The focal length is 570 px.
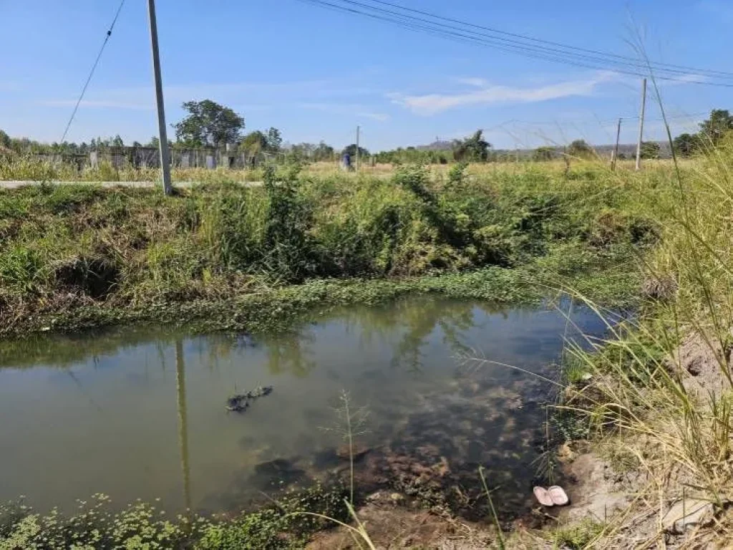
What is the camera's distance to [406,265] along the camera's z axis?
941 cm

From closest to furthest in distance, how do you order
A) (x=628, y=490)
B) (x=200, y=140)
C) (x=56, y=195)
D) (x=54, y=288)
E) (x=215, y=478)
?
(x=628, y=490) → (x=215, y=478) → (x=54, y=288) → (x=56, y=195) → (x=200, y=140)

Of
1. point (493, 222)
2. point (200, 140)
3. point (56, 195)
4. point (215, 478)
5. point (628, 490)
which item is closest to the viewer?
point (628, 490)

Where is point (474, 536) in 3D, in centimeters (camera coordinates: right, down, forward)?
(57, 138, 301)

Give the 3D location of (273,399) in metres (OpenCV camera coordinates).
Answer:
(-0.78, 1.06, 4.82)

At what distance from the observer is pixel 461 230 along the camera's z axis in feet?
34.2

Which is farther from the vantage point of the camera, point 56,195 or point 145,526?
point 56,195

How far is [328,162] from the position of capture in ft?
68.8

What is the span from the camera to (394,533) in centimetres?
309

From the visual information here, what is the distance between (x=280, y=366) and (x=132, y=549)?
266 cm

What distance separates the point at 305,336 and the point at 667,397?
4.56m

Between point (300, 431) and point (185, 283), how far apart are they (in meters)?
4.13

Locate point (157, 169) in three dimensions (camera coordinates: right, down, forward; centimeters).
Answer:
(-458, -232, 1252)

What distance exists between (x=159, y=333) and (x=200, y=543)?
388 cm

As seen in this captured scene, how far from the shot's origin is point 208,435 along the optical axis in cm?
424

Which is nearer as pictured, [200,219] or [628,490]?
[628,490]

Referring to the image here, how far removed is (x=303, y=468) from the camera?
3.79 metres

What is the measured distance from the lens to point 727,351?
2.54 m

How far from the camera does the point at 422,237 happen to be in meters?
9.96

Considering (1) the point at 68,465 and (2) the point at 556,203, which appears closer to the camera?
(1) the point at 68,465

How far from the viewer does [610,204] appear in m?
11.7

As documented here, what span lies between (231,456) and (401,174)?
25.5 ft

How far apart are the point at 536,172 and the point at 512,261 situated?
4.16 m
